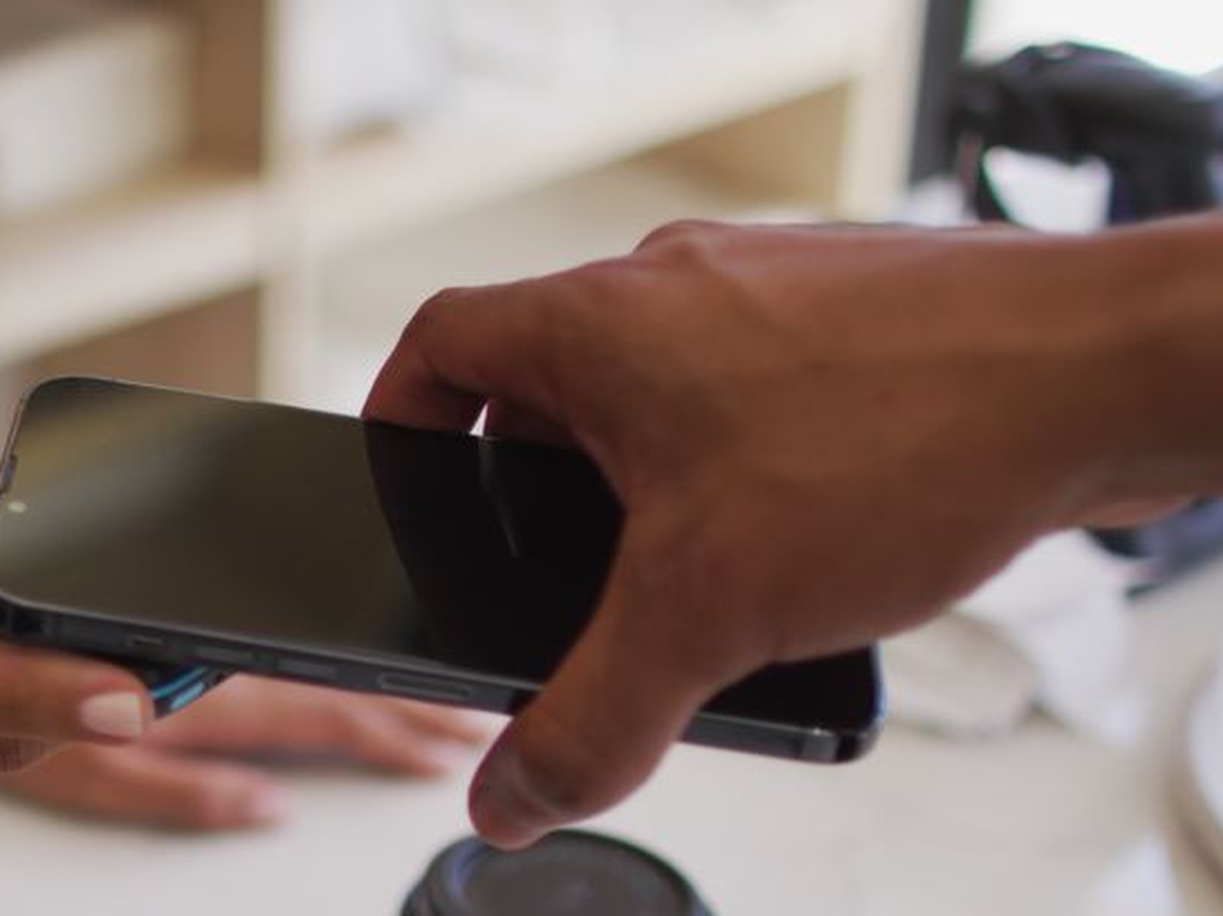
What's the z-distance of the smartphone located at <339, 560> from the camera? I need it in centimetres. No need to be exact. 53cm
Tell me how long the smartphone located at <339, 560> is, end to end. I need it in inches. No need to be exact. 6in
